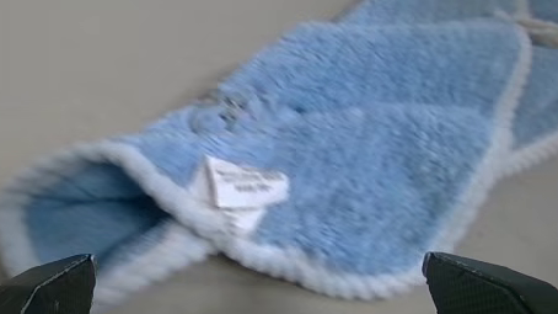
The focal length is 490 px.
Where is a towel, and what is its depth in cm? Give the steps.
Location: (347, 155)
Edges: (270, 46), (406, 289)
Size in the image = √((406 - 270)² + (289 - 46)²) = 278 px
Physical size ≈ 10.2 cm
Depth = focal length × physical size / size in the image = 490 × 10.2 / 278 = 18.0 cm
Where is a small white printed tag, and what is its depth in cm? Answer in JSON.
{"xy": [237, 186], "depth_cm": 14.3}
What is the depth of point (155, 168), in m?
0.137
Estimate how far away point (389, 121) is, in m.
0.172
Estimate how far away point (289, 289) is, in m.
0.151
